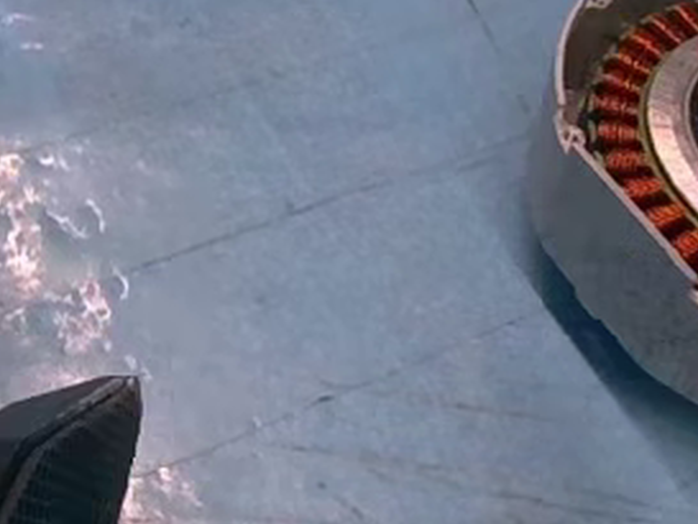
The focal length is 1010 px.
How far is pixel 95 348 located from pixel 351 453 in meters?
0.05

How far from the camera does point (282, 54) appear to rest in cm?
21.8

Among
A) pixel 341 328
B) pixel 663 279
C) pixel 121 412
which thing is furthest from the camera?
pixel 341 328

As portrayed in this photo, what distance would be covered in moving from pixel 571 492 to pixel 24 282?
9.8 centimetres

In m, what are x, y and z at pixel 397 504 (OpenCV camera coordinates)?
(0.007, 0.037, 0.153)

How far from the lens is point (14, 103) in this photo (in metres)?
0.20

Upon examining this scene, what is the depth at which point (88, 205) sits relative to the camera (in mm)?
186

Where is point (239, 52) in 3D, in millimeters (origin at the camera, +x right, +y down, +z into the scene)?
(-23, -44, 217)

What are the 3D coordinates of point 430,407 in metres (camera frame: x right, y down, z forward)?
(0.013, 0.024, 0.164)

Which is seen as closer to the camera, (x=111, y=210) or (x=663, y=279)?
(x=663, y=279)

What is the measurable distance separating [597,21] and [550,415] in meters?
0.07

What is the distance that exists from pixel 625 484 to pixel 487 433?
23 mm

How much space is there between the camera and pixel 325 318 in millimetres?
176

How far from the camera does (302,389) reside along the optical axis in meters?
0.17

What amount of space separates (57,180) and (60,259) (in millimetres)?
19

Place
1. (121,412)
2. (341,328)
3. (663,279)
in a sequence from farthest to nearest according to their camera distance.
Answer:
(341,328), (663,279), (121,412)

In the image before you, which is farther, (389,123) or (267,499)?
(389,123)

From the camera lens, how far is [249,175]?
0.20 meters

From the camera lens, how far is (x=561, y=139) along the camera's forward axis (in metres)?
0.17

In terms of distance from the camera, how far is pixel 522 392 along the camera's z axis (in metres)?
0.17

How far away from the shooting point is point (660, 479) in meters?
0.16

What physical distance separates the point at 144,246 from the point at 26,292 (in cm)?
2.2

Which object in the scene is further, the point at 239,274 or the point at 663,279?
the point at 239,274
